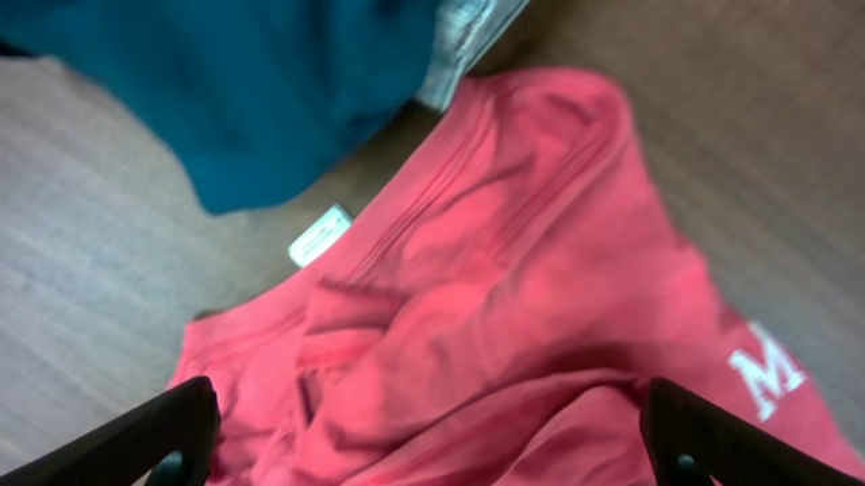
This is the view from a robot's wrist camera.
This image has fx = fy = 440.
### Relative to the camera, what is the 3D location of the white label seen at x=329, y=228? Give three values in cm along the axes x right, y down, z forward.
(-5.1, -0.8, 21.4)

